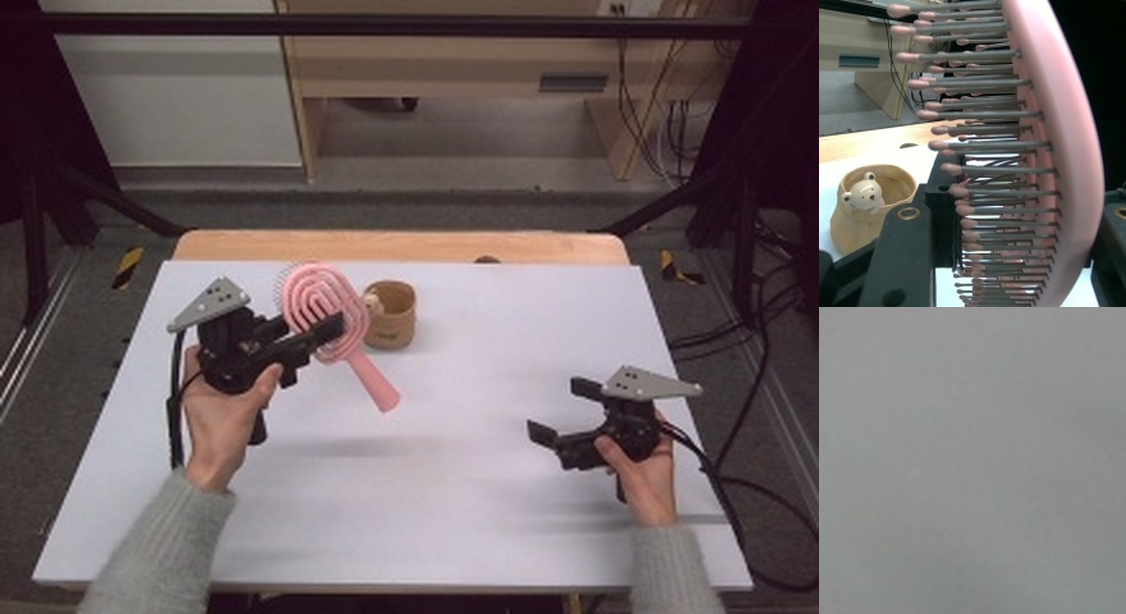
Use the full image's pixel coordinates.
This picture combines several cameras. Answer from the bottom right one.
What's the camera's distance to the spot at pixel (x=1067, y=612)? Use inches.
It's roughly 7.0 in from the lens.
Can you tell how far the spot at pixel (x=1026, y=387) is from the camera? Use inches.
About 9.0 in from the camera.
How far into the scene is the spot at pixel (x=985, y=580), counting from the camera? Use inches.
Around 7.2 in.
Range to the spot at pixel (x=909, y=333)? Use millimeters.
Its depth is about 248 mm.
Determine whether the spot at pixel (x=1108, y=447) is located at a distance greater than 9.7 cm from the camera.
yes
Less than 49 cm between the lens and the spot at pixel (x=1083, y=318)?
yes
